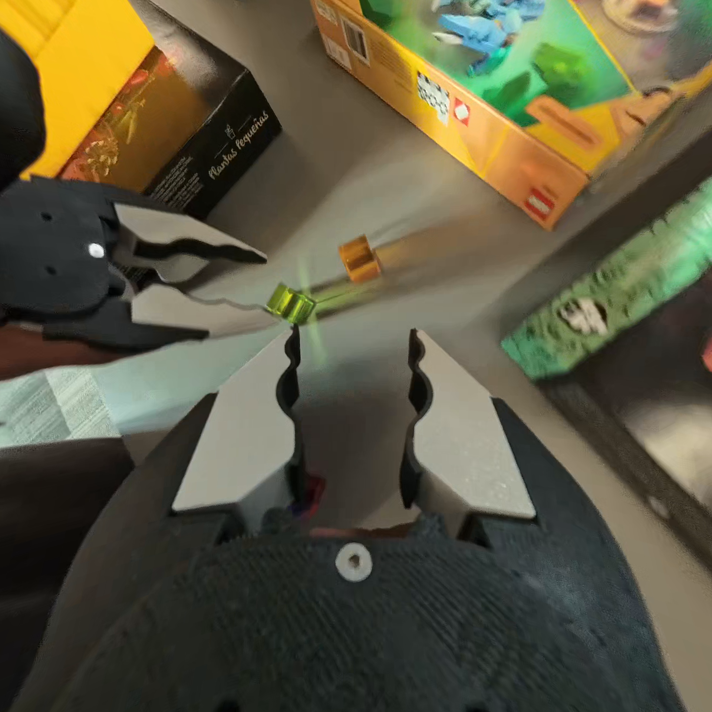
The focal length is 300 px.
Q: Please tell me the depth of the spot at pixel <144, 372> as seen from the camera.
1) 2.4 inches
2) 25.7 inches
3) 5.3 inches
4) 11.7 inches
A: 4
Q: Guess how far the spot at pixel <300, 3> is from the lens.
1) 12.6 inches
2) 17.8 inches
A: 1
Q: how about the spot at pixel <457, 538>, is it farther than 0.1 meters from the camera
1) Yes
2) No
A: 2
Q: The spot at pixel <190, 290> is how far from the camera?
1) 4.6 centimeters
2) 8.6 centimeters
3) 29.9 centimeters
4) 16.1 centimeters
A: 3
